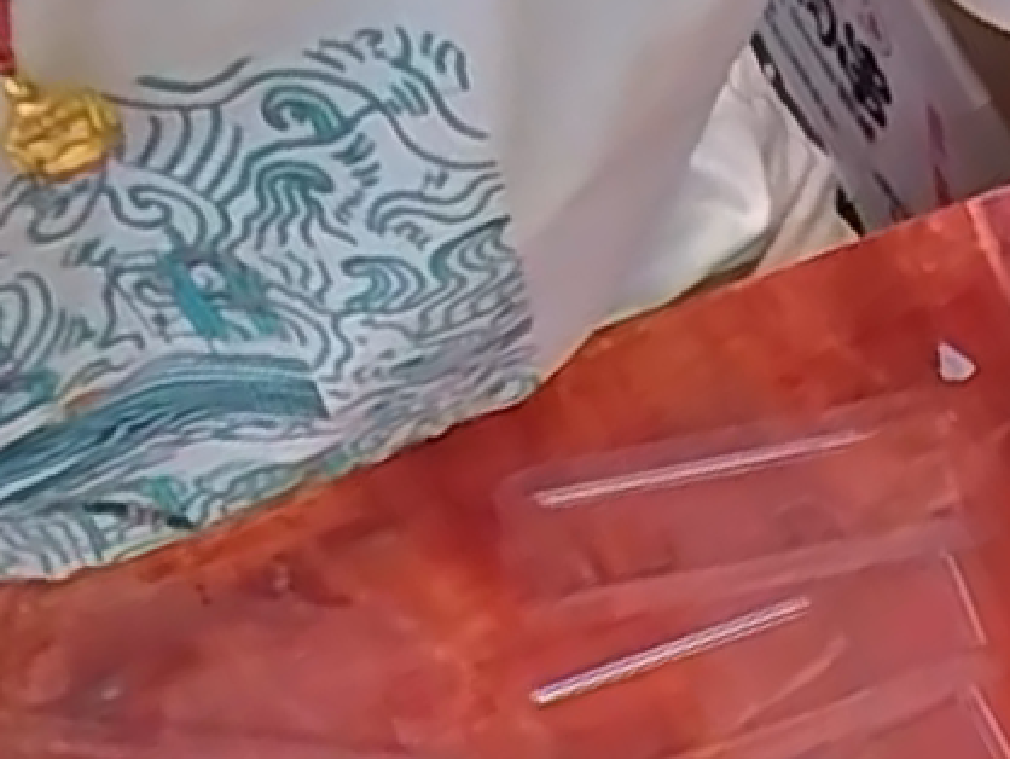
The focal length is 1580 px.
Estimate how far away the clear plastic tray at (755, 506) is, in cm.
44.9
